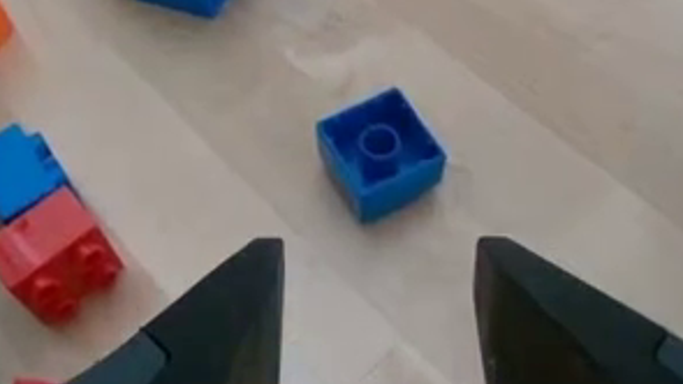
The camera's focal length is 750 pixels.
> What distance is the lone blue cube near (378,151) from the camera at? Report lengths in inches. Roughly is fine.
About 10 inches.
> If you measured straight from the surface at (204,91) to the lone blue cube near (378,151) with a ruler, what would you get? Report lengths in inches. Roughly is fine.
About 3 inches.
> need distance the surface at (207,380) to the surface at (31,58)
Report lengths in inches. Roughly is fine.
About 10 inches.
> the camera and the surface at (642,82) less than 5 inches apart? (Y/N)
N.
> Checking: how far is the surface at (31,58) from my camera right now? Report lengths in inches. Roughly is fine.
About 12 inches.
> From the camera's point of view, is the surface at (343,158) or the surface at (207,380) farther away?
The surface at (343,158).
